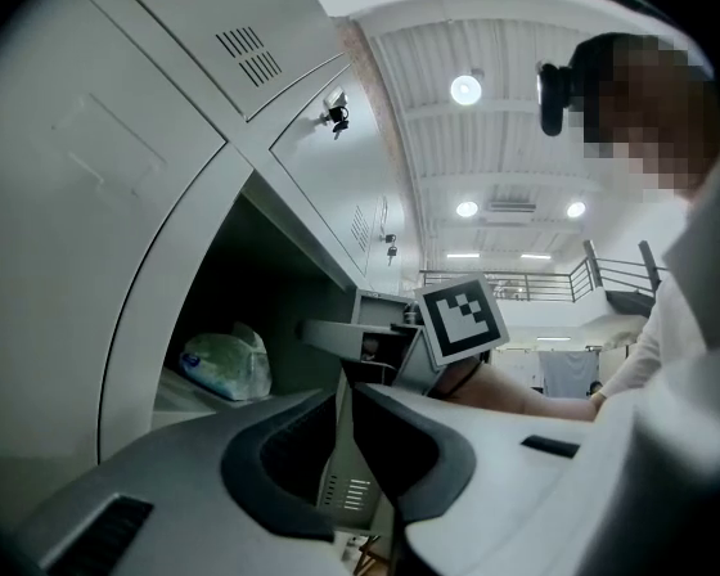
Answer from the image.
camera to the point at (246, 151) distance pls ~4.8 in
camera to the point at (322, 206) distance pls ~9.0 in
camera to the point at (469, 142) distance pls ~127.2 in
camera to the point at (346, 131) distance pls ~11.2 in
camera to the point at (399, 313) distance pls ~13.2 in
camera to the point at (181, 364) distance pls ~8.1 in
